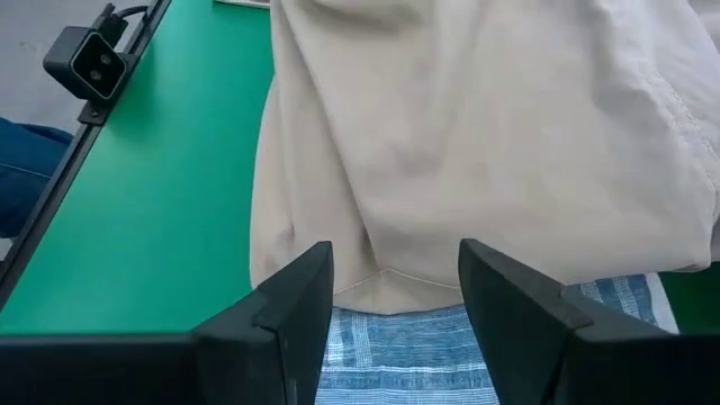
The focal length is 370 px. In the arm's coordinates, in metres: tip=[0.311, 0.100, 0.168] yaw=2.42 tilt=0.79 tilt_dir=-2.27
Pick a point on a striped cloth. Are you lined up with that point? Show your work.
Striped cloth: pixel (403, 359)
Spot straight below the gripper: (382, 313)
Offset right in the picture ≈ 0.011 m
Offset up in the picture ≈ -0.024 m
Picture right, in the arm's axes = (cos(yaw), sin(yaw)) = (cos(2.42), sin(2.42)) = (-0.751, 0.661)
Picture up, in the arm's axes = (-sin(yaw), cos(yaw)) = (-0.661, -0.751)
Move = offset right × picture right + offset up × picture up = 0.011 × (-0.751, 0.661) + (-0.024) × (-0.661, -0.751) = (0.008, 0.025) m
Target = tip + move = (0.311, 0.100) + (0.008, 0.025) = (0.319, 0.125) m
Length of the move = √(0.008² + 0.025²) = 0.026 m
Lined up (within 0.02 m)? 0.026 ≥ 0.02, so no
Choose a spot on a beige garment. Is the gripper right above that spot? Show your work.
Beige garment: pixel (498, 122)
Spot straight below the gripper: (382, 313)
Offset right in the picture ≈ 0.063 m
Offset up in the picture ≈ 0.092 m
Picture right, in the arm's axes = (cos(yaw), sin(yaw)) = (cos(2.42), sin(2.42)) = (-0.751, 0.661)
Picture up, in the arm's axes = (-sin(yaw), cos(yaw)) = (-0.661, -0.751)
Move = offset right × picture right + offset up × picture up = 0.063 × (-0.751, 0.661) + 0.092 × (-0.661, -0.751) = (-0.108, -0.027) m
Target = tip + move = (0.311, 0.100) + (-0.108, -0.027) = (0.203, 0.073) m
Length of the move = √((-0.108)² + (-0.027)²) = 0.111 m
Lined up (within 0.02 m)? 0.111 ≥ 0.02, so no
